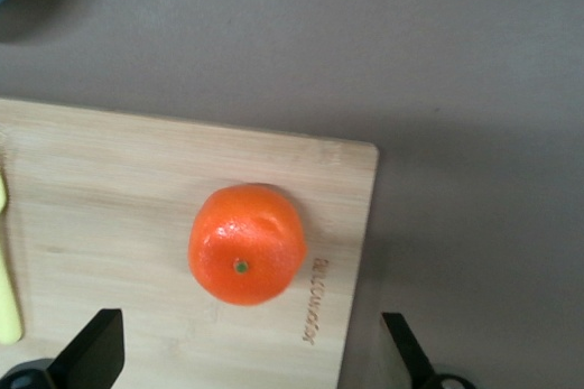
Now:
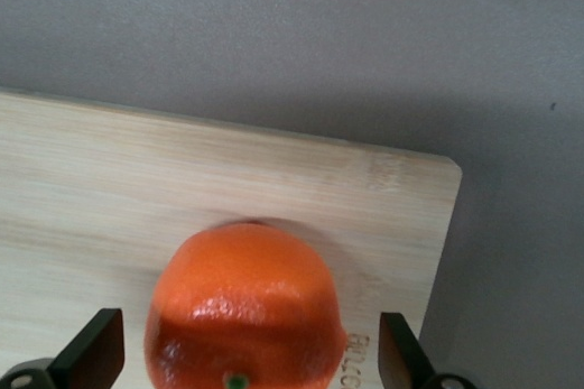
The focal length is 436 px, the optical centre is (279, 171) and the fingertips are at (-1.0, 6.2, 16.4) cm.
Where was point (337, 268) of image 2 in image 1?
[304, 214]
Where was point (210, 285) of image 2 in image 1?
[225, 215]
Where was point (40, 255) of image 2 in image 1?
[118, 211]
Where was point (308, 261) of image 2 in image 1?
[283, 204]
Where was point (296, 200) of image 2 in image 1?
[277, 171]
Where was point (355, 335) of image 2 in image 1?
[318, 259]
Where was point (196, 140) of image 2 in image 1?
[215, 136]
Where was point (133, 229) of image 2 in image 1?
[177, 193]
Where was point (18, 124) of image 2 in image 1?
[107, 129]
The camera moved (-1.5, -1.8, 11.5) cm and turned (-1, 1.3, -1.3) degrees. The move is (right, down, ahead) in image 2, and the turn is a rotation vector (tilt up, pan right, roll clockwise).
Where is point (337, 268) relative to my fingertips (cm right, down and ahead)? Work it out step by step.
In image 1: (304, 214)
Lens distortion: small
Corrected for the turn = (304, 214) rotated by (1, -1.3, 1.3) degrees = (293, 207)
Shift in y = 207 − 268 = -61 px
Pixels from centre = 207 − 171 = 36 px
Depth = (focal length × move down − pixels from centre × move ahead) ÷ shift = (436 × (-1.8) − 36 × 11.5) ÷ (-61) = (-784.8 − 414) ÷ (-61) = -1198.8 ÷ (-61) = 19.7 cm
Right of the camera = (x − centre x) × depth ÷ focal length = (337 − 279) × 19.7 ÷ 436 = 2.6 cm
Down from the camera = (y − centre y) × depth ÷ focal length = (268 − 171) × 19.7 ÷ 436 = 4.4 cm
Offset = (right, down, depth) − fingertips = (2.6, 4.4, 19.7) − (-1.0, 6.2, 16.4) = (3.6, -1.8, 3.3) cm
Between the fingers? no
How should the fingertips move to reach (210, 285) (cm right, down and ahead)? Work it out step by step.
In image 1: (225, 215)
Lens distortion: small
Corrected for the turn = (225, 215) rotated by (1, -1.3, 1.3) degrees = (214, 206)
Shift in y = 206 − 285 = -79 px
Pixels from centre = 206 − 171 = 35 px
Depth = (focal length × move down − pixels from centre × move ahead) ÷ shift = (436 × (-1.8) − 35 × 11.5) ÷ (-79) = (-784.8 − 402.5) ÷ (-79) = -1187.3 ÷ (-79) = 15.0 cm
Right of the camera = (x − centre x) × depth ÷ focal length = (210 − 279) × 15.0 ÷ 436 = -2.4 cm
Down from the camera = (y − centre y) × depth ÷ focal length = (285 − 171) × 15.0 ÷ 436 = 3.9 cm
Offset = (right, down, depth) − fingertips = (-2.4, 3.9, 15.0) − (-1.0, 6.2, 16.4) = (-1.4, -2.3, -1.4) cm
Between the fingers? no
